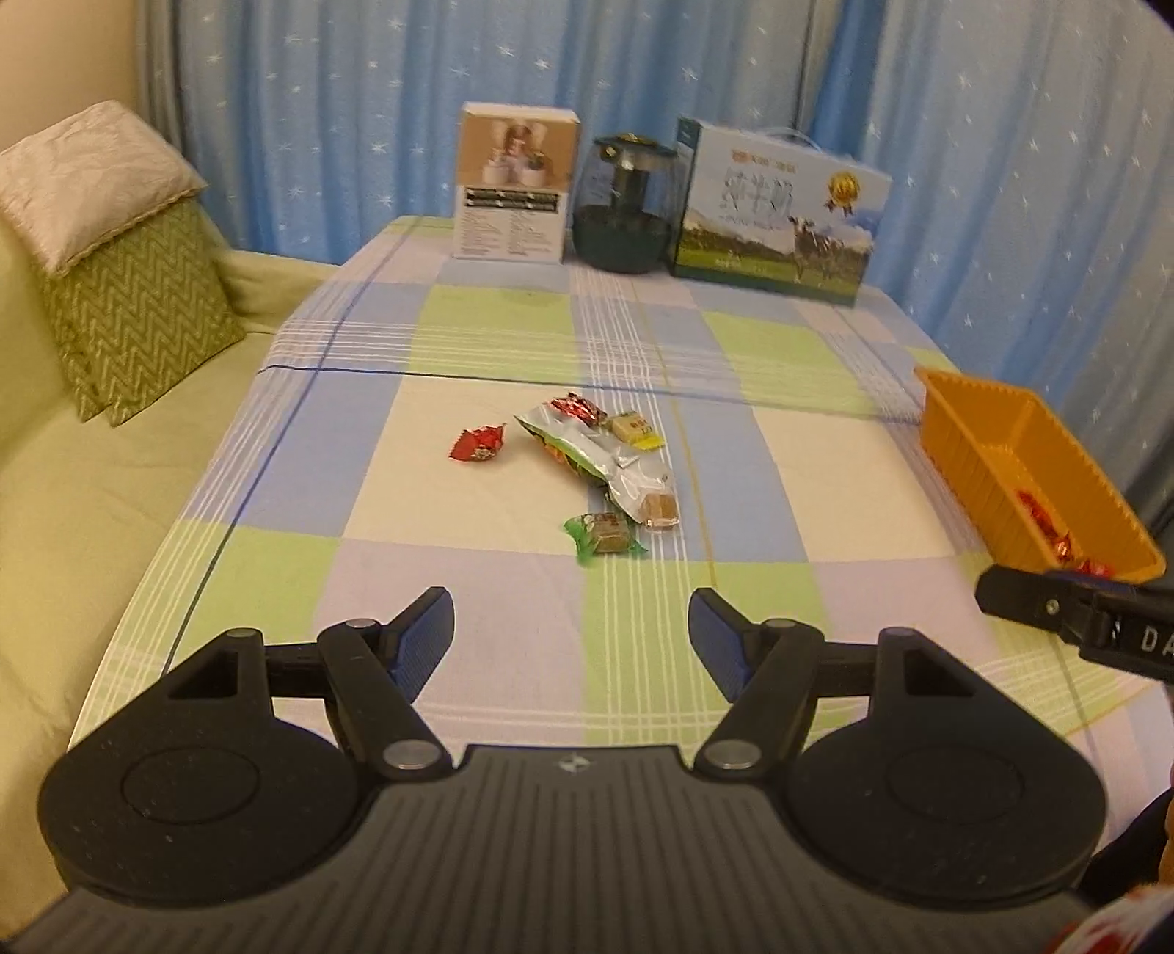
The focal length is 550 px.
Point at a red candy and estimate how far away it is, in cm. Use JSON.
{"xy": [475, 445], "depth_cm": 35.1}
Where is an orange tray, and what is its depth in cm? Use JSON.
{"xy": [992, 439], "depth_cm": 46.4}
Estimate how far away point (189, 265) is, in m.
0.869
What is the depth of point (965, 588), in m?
0.322
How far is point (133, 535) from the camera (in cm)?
64.3
